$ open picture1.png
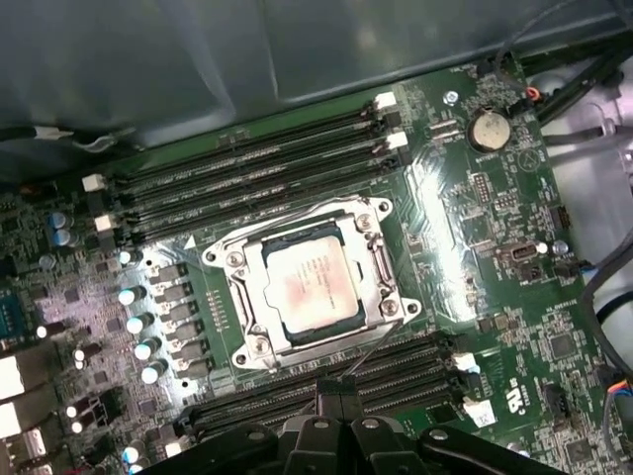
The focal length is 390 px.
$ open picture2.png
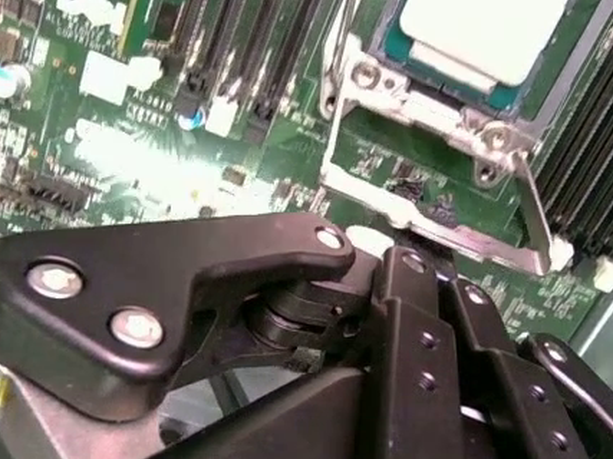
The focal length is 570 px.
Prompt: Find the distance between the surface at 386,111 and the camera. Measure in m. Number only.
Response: 0.178

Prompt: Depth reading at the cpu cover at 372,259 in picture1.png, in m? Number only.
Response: 0.202

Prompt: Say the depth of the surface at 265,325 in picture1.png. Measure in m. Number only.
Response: 0.200

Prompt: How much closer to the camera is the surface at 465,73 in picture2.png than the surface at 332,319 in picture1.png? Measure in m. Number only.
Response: 0.028

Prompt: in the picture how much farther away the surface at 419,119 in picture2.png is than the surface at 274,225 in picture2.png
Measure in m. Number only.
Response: 0.068

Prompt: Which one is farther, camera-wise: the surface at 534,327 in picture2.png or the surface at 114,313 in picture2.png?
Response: surface at 534,327 in picture2.png

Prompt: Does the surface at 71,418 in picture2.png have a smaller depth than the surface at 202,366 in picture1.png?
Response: Yes.

